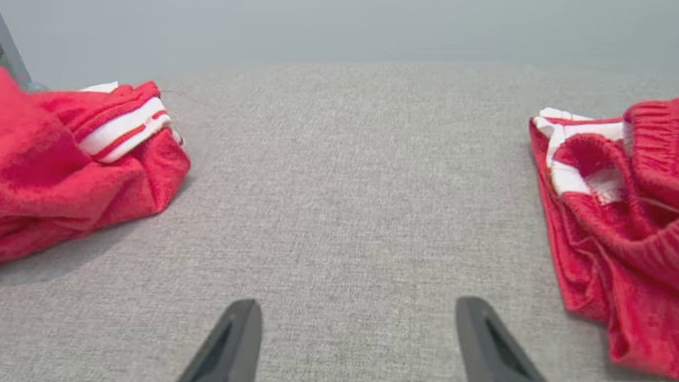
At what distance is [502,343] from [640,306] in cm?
9.4

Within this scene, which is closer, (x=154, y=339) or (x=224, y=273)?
(x=154, y=339)

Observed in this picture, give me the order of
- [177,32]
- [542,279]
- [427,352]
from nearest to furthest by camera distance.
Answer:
1. [427,352]
2. [542,279]
3. [177,32]

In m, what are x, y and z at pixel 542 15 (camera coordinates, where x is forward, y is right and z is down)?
(0.661, 0.264, -0.226)

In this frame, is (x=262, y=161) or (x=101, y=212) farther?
(x=262, y=161)

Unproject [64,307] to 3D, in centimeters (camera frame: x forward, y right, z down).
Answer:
(21.2, -11.9, 5.0)

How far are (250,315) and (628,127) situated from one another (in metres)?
0.185

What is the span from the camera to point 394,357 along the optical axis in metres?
0.168

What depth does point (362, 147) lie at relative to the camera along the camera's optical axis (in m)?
0.292

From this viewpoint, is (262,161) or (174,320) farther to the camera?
(262,161)

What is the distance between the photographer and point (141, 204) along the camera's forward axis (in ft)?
0.827

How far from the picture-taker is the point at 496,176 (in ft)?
0.824

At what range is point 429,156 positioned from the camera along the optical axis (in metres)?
0.276

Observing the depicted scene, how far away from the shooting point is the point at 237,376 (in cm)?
8.1

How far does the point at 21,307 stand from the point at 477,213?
20.9 centimetres

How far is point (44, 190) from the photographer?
22.1 centimetres

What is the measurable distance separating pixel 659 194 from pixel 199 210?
205mm

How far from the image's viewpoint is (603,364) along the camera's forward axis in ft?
0.509

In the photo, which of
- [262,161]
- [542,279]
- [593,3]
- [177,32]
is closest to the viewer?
[542,279]

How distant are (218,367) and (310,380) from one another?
93 millimetres

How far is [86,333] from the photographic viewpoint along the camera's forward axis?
0.197m

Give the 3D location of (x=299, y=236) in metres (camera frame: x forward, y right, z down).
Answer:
(0.228, -0.019, 0.022)

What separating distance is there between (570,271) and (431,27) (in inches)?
22.47
